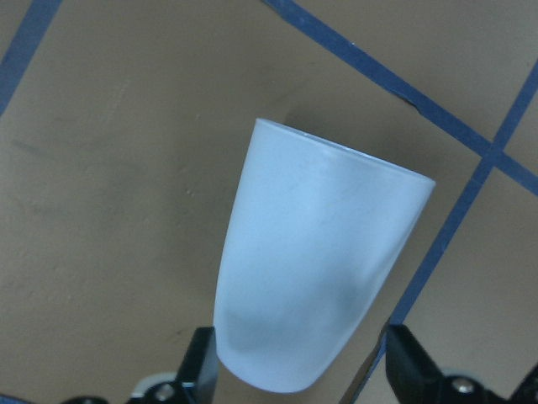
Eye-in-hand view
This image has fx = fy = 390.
how far left-right is the cup @ (325, 214) relative to the hand
Tell me briefly.
Answer:
Something like 0.4 inches to the right.
Please report the up or down distance, in the wrist camera image, between the gripper's pointing line and the cup @ (325, 214). Answer in a sentence.
Answer:
That's 2.1 inches up, gripper frame.
